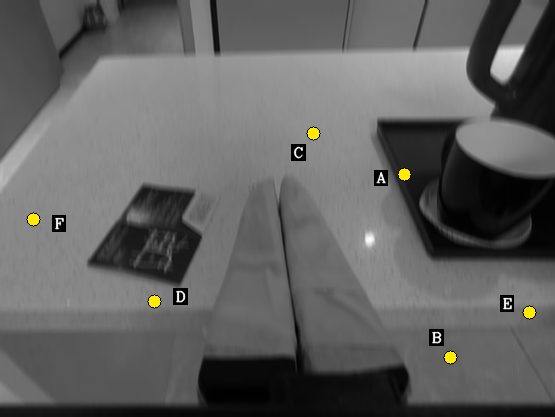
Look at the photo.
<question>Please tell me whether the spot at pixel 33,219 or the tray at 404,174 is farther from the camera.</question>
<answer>the tray at 404,174</answer>
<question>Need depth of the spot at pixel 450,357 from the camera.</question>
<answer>105.4 centimetres</answer>
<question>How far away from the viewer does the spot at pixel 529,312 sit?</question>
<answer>35.2 centimetres</answer>
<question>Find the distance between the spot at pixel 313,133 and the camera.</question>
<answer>54.3 centimetres</answer>
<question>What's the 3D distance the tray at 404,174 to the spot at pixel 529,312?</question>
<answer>19.2 centimetres</answer>
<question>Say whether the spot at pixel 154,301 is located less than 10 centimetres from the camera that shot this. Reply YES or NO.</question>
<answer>NO</answer>
